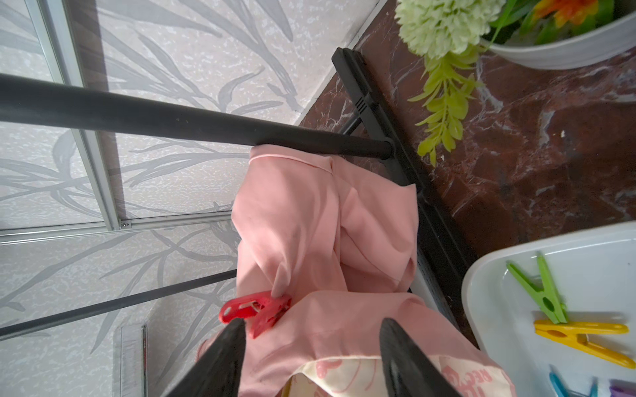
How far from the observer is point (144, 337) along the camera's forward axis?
604 mm

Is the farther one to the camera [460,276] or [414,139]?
[414,139]

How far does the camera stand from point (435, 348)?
13.4 cm

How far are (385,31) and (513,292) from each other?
1.184 ft

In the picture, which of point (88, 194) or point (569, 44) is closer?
point (569, 44)

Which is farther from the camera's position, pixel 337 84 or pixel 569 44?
pixel 337 84

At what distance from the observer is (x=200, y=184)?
0.711 m

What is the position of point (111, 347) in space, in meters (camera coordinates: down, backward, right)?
(0.400, -0.643, -0.575)

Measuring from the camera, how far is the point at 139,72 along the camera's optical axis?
1.186ft

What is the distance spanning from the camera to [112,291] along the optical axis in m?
0.689

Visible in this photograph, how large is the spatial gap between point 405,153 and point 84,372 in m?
0.936

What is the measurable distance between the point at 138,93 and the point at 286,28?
0.276 meters

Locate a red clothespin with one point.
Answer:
[256,311]

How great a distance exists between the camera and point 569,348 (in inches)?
8.09

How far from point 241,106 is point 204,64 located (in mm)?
111

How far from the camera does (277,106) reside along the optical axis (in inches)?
20.34

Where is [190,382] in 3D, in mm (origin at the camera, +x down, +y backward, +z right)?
(48, -62, -34)

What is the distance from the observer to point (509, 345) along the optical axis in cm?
22.1
